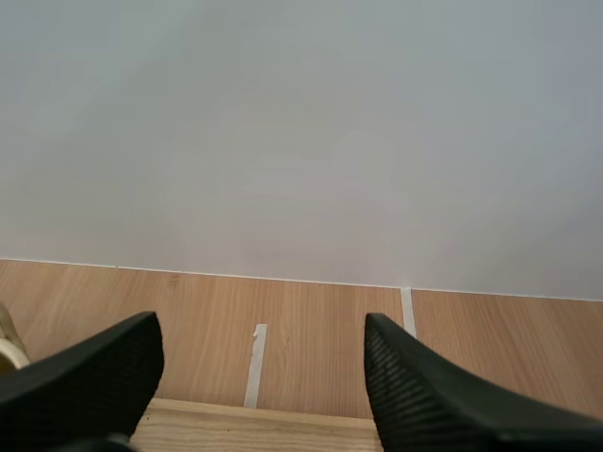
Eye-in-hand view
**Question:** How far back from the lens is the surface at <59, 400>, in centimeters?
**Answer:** 6.8 cm

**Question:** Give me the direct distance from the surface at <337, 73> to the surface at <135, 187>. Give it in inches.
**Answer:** 8.2 in

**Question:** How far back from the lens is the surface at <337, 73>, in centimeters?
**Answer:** 22.5 cm

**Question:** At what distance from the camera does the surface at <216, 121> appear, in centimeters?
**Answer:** 26.1 cm

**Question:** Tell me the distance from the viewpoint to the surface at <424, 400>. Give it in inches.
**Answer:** 2.7 in

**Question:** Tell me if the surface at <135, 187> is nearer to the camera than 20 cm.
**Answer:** no

